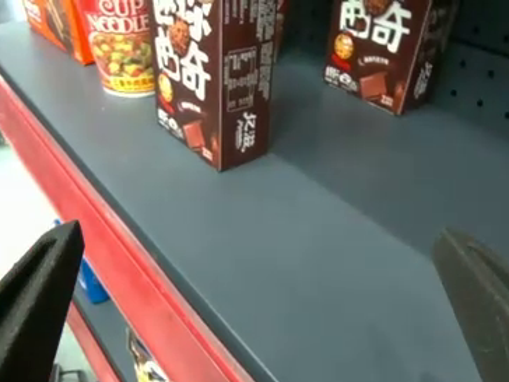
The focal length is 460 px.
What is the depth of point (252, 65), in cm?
29.6
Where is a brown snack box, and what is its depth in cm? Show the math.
Location: (388, 32)
Edge pixels: (328, 39), (440, 60)
Span in the image = sqrt((440 - 328)^2 + (60 - 39)^2) = 114 px
Real span ≈ 10.0 cm
Distance = focal length * real span / span in the image = 460 * 10.0 / 114 = 40.4 cm
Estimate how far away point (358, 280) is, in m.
0.250
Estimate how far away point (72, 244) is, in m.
0.117
